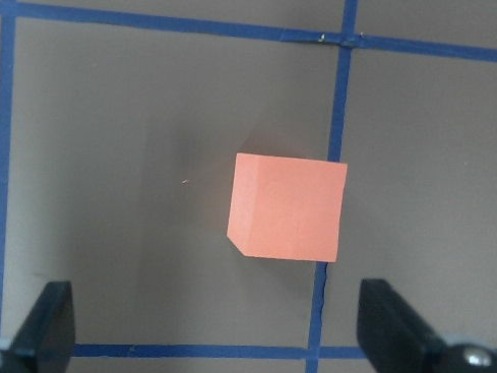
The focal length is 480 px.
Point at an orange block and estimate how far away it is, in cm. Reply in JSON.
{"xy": [286, 201], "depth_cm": 29.6}
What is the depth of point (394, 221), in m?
0.37
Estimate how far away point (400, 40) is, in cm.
35.9
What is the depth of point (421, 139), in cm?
36.8
